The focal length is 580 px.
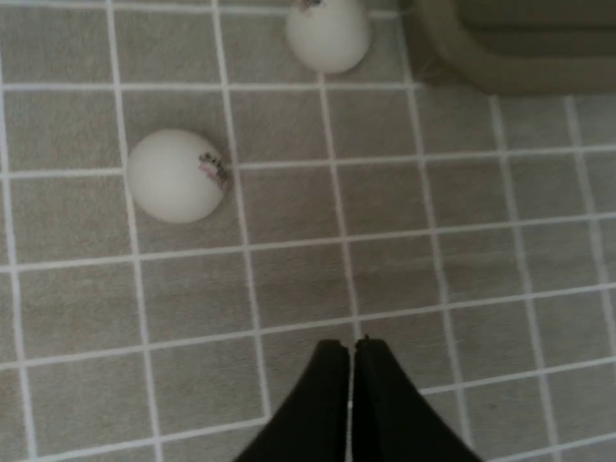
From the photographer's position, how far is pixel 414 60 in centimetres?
28.7

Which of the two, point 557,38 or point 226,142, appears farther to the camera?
point 557,38

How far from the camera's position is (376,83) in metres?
0.288

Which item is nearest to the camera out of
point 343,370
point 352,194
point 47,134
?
point 343,370

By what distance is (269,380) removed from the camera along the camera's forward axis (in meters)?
0.260

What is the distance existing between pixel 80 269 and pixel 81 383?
0.154 feet

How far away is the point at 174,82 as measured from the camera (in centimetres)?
26.7

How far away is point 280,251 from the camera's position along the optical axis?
0.268 m

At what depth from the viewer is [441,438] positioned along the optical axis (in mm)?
78

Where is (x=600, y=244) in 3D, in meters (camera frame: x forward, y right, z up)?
(0.307, 0.159, -0.007)

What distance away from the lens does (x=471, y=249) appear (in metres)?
0.289

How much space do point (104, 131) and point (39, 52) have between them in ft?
0.139

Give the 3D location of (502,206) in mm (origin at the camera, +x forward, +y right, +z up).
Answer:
(296, 101, 13)

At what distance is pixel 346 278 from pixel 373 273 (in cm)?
1.4

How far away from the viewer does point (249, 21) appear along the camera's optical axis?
0.279m

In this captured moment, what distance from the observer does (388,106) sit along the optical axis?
0.946 ft

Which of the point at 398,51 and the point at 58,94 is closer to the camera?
the point at 58,94

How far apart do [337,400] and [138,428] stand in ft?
0.602

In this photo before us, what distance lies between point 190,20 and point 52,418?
0.183 metres

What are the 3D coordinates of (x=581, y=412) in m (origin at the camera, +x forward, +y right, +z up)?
(0.294, 0.142, -0.095)

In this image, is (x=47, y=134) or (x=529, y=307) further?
(x=529, y=307)

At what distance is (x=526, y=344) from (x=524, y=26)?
16.9 cm

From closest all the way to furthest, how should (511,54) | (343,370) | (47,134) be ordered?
(343,370)
(47,134)
(511,54)
